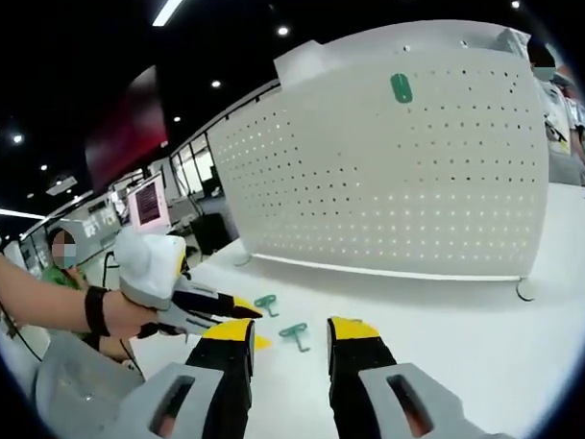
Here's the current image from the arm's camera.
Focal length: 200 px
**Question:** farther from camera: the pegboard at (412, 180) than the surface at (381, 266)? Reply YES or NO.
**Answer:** NO

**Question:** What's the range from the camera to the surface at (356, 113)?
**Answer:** about 26.8 cm

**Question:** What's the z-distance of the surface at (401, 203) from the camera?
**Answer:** about 28.6 cm

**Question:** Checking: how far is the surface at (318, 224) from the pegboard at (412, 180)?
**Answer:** about 20.0 cm

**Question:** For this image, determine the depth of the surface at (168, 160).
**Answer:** about 525.0 cm

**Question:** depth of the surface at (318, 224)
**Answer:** about 39.9 cm

